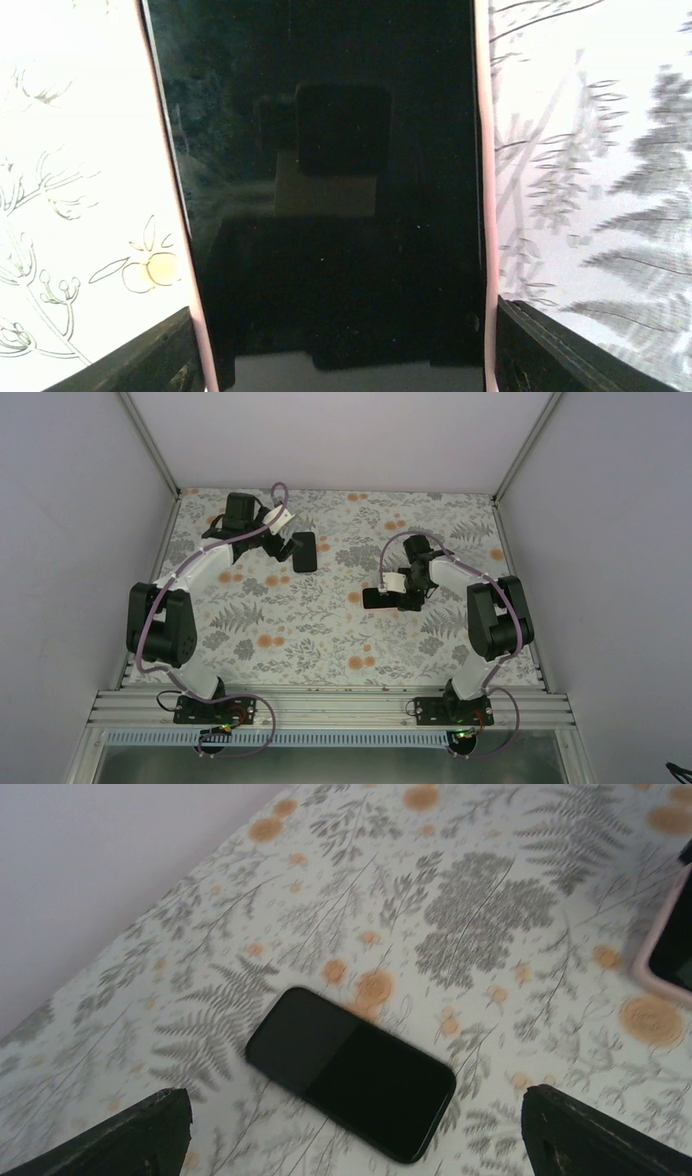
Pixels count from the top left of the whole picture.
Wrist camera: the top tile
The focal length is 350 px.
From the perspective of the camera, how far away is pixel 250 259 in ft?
0.272

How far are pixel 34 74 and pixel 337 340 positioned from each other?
0.318 ft

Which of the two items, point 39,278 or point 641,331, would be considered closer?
point 39,278

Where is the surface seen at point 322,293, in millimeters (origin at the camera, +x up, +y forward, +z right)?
(-23, 85, -6)

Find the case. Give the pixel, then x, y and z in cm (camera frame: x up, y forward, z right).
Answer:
[326,163], at (0.8, 8.1, -0.5)

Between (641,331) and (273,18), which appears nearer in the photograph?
(273,18)

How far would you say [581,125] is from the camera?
105mm

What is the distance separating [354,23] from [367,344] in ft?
0.250

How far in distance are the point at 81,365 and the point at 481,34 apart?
0.485ft

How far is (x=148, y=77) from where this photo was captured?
0.278 feet

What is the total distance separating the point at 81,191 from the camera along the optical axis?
0.298 ft

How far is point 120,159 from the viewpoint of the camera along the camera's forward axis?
0.090 m

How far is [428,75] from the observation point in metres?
0.080

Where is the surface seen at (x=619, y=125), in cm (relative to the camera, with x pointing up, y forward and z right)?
(2.3, 10.6, 8.3)

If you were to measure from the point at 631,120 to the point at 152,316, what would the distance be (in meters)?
0.156

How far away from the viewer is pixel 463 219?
8.7 cm

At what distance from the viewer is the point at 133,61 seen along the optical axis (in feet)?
0.277
